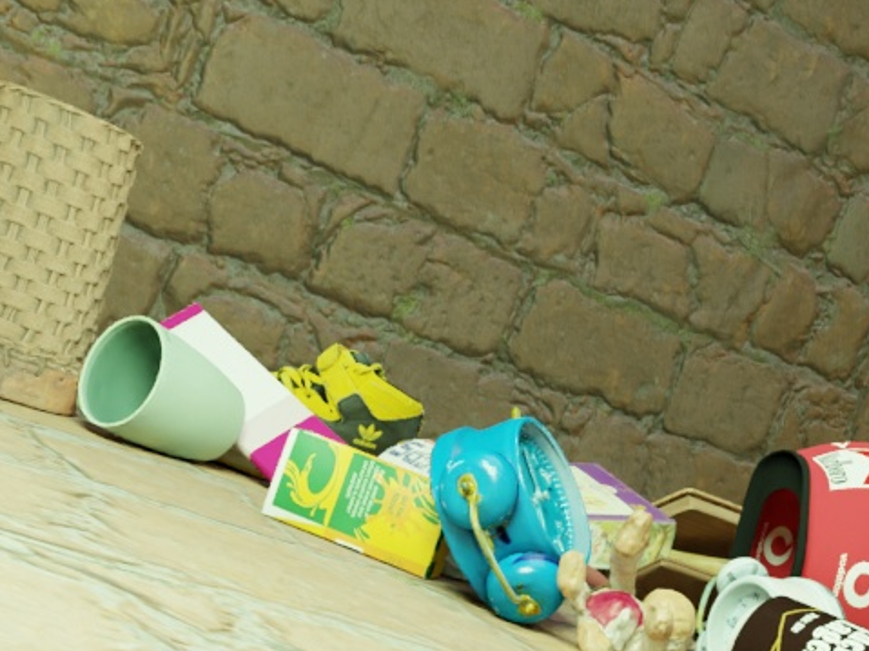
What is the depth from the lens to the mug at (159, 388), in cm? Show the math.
Edge pixels: (85, 356), (242, 426)
Actual span across the line of sight ≈ 12.6 cm
Span in pixels = sqrt((242 - 85)^2 + (426 - 356)^2) = 172 px
Focal length ≈ 1660 px
Depth = focal length * actual span / span in pixels = 1660 * 12.6 / 172 = 121.6 cm
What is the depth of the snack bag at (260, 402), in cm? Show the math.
Edge pixels: (192, 303), (337, 441)
Actual span across the line of sight ≈ 15.4 cm
Span in pixels = sqrt((337 - 192)^2 + (441 - 303)^2) = 200 px
Depth = focal length * actual span / span in pixels = 1660 * 15.4 / 200 = 127.8 cm
